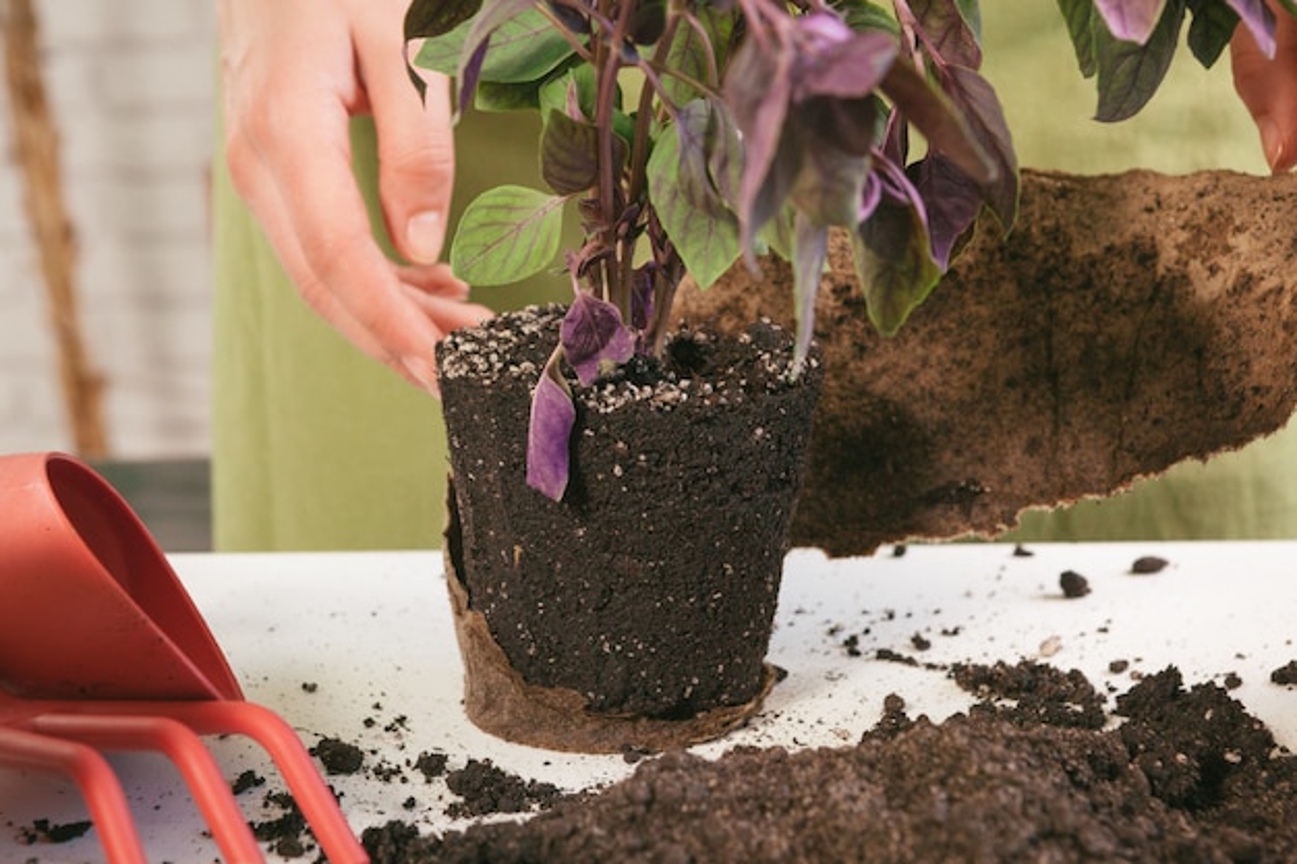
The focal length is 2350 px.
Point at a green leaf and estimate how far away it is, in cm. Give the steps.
Position in the image: (695, 193)
Edge pixels: (686, 106), (705, 286)
Apparent size = √((705 - 686)² + (286 - 106)²) = 181 px
Actual size ≈ 4.3 cm
Depth = focal length × actual size / apparent size = 2350 × 4.3 / 181 = 55.8 cm
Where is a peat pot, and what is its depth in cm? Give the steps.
Position in the image: (622, 535)
Edge pixels: (581, 751), (672, 336)
Apparent size = √((672 - 581)² + (751 - 336)²) = 425 px
Actual size ≈ 11.0 cm
Depth = focal length × actual size / apparent size = 2350 × 11.0 / 425 = 60.8 cm
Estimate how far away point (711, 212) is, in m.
0.559
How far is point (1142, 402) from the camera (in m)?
0.715
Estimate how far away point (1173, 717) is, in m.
0.602
